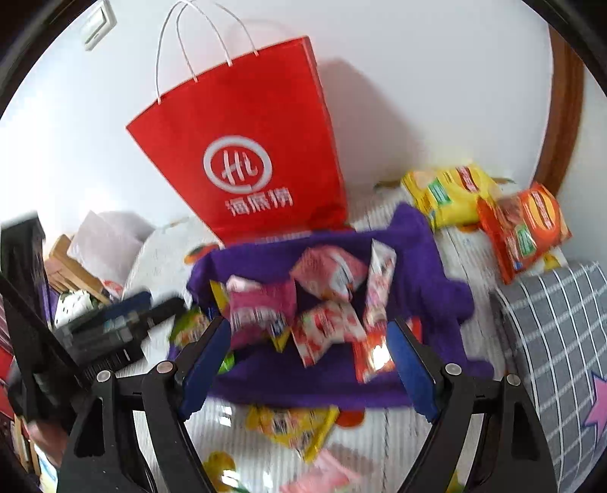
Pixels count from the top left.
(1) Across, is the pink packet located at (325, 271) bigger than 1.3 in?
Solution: Yep.
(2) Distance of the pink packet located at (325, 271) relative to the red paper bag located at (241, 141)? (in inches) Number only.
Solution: 6.7
